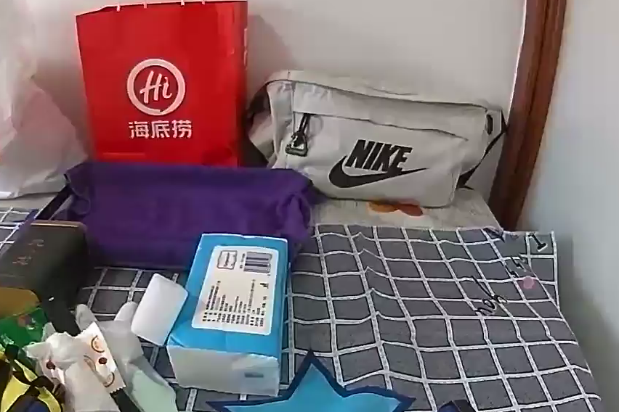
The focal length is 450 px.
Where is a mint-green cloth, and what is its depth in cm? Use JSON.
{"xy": [155, 402], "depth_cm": 34.8}
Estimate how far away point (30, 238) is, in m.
0.451
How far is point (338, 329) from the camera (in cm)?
43.2
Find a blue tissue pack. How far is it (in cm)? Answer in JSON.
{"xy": [234, 312], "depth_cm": 37.1}
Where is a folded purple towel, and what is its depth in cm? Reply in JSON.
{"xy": [190, 204], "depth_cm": 61.8}
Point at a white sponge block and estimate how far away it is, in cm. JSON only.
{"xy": [160, 312], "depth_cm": 35.2}
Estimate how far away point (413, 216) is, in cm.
61.4
